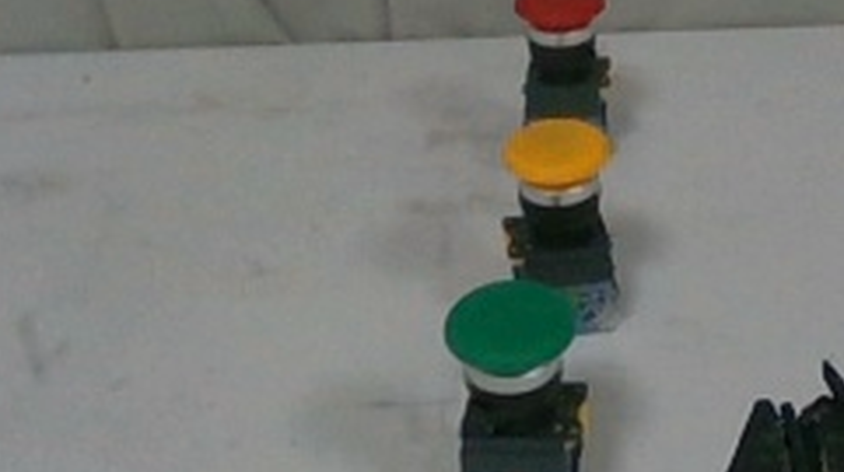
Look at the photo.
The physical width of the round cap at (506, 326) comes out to 4 cm.
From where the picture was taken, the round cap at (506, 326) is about 40 cm away.
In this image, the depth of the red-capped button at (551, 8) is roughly 58 cm.
